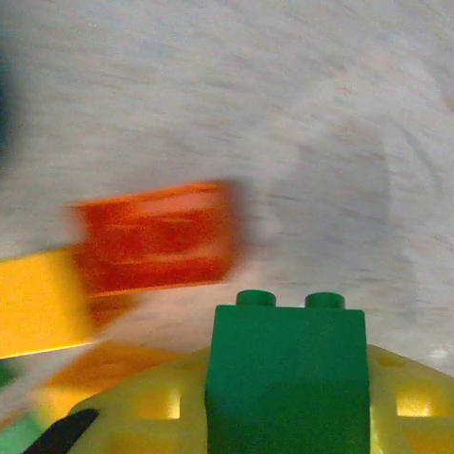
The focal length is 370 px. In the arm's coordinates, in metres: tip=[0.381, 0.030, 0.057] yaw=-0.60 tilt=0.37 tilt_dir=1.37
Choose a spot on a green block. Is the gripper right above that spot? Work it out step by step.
Green block: pixel (287, 380)
Going straight down, the gripper lands at: (288, 368)
Offset right in the picture ≈ 0.002 m
Offset up in the picture ≈ 0.009 m, ignoring height (the point only appears below the landing spot because of the viewpoint)
Picture right, in the arm's axes = (cos(yaw), sin(yaw)) = (cos(-0.60), sin(-0.60)) = (0.825, -0.565)
Picture up, in the arm's axes = (-sin(yaw), cos(yaw)) = (0.565, 0.825)
Move = offset right × picture right + offset up × picture up = 0.002 × (0.825, -0.565) + 0.009 × (0.565, 0.825) = (0.007, 0.006) m
New position = tip + move = (0.381, 0.030) + (0.007, 0.006) = (0.388, 0.036) m
Distance to move = √(0.007² + 0.006²) = 0.009 m
Lined up (within 0.02 m)? 0.009 < 0.02, so yes
